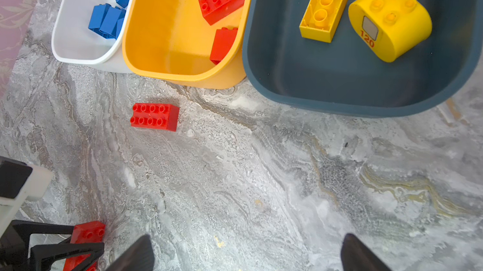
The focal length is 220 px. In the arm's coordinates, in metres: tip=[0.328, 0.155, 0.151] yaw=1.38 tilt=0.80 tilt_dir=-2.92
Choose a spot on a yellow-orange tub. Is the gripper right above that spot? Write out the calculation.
Yellow-orange tub: pixel (169, 35)
Going straight down, the gripper lands at: (295, 209)
Gap right in the picture ≈ -0.164 m
Gap up in the picture ≈ 0.219 m
Picture right, in the arm's axes = (cos(yaw), sin(yaw)) = (cos(1.38), sin(1.38)) = (0.190, 0.982)
Picture up, in the arm's axes = (-sin(yaw), cos(yaw)) = (-0.982, 0.190)
Move = gap right * picture right + gap up * picture up = -0.164 * (0.190, 0.982) + 0.219 * (-0.982, 0.190) = (-0.246, -0.119) m
Target = tip + move = (0.328, 0.155) + (-0.246, -0.119) = (0.082, 0.036) m
Length of the move = sqrt((-0.246)^2 + (-0.119)^2) = 0.273 m
Lined up (within 0.02 m)? 0.273 >= 0.02, so no
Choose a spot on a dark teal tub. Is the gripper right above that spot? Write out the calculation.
Dark teal tub: pixel (309, 74)
Going straight down, the gripper lands at: (295, 209)
Gap right in the picture ≈ 0.024 m
Gap up in the picture ≈ 0.128 m
Picture right, in the arm's axes = (cos(yaw), sin(yaw)) = (cos(1.38), sin(1.38)) = (0.190, 0.982)
Picture up, in the arm's axes = (-sin(yaw), cos(yaw)) = (-0.982, 0.190)
Move = gap right * picture right + gap up * picture up = 0.024 * (0.190, 0.982) + 0.128 * (-0.982, 0.190) = (-0.121, 0.048) m
Target = tip + move = (0.328, 0.155) + (-0.121, 0.048) = (0.207, 0.203) m
Length of the move = sqrt((-0.121)^2 + 0.048^2) = 0.130 m
Lined up (within 0.02 m)? 0.130 >= 0.02, so no
